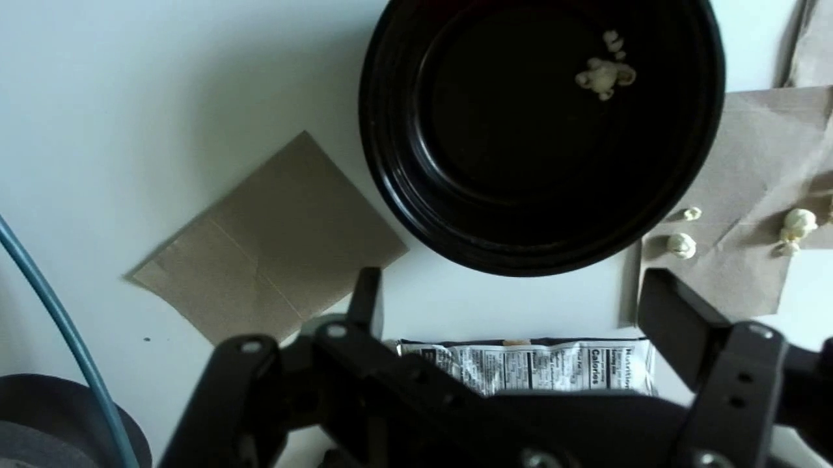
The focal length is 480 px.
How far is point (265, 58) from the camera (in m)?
0.277
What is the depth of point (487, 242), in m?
0.259
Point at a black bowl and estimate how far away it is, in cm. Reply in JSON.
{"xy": [530, 173], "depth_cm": 28.3}
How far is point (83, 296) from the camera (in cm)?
34.4
